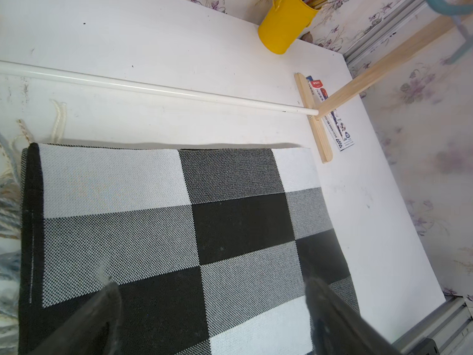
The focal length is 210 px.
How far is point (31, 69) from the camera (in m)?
0.265
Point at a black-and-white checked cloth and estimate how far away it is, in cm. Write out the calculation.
Pixel: (206, 228)
Opposite edges: (22, 251), (343, 256)
Span in the image = √((343 - 22)² + (256 - 251)²) = 321 px
Actual span ≈ 44.8 cm
Distance = focal length · actual span / span in the image = 210 · 44.8 / 321 = 29.3 cm
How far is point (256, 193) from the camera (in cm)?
33.6
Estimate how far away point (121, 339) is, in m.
0.207
